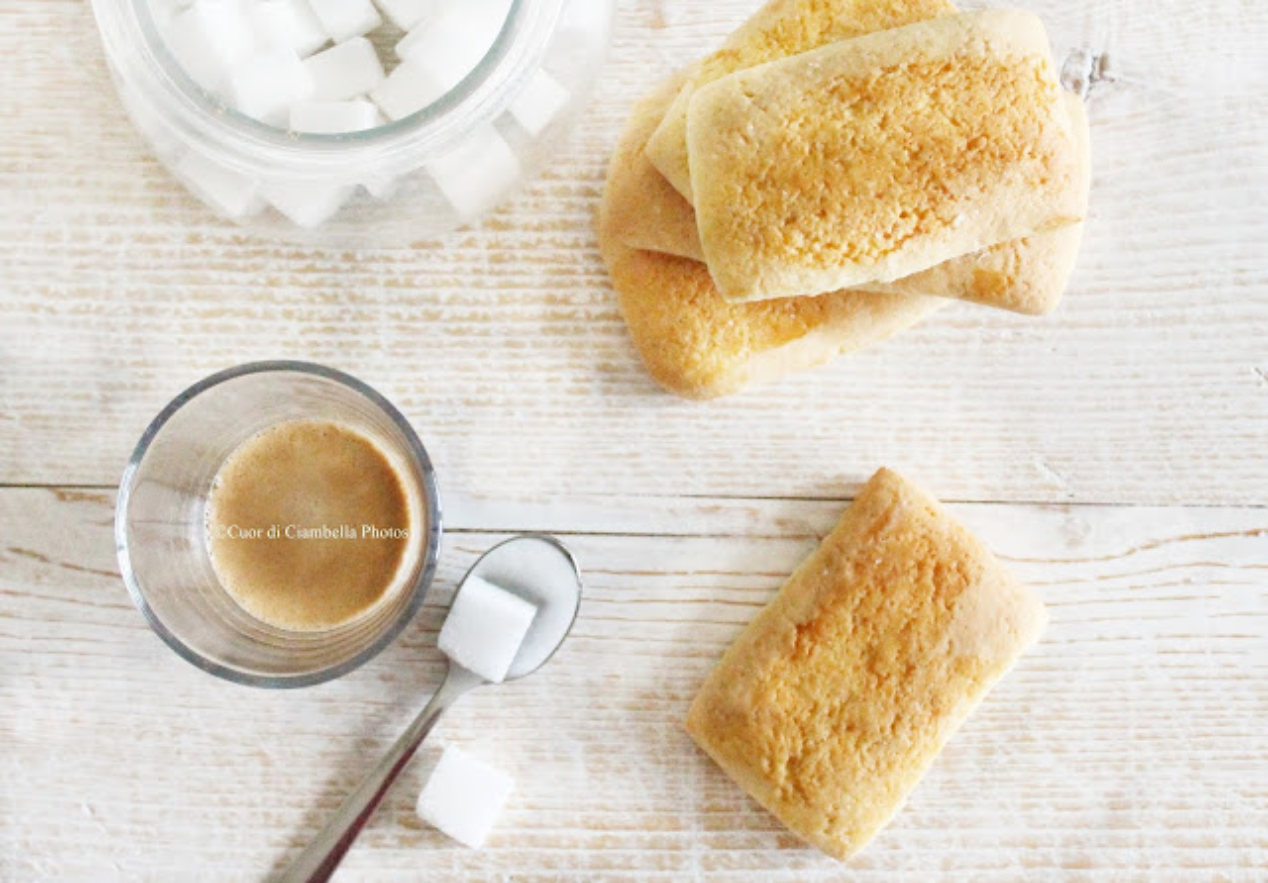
I want to know how far the drinking glass near (183,521) is from the camera.
~37.0 cm.
Tell me the width of the drinking glass near (183,521) in the real world.
~6.2 cm.
What would you say the width of the glass of espresso near (278,525) is?
~6.4 cm.
How far would I have to move to get from the white sugar cube near (486,628) to the drinking glass near (183,521) in a straight line?
~6.4 cm.
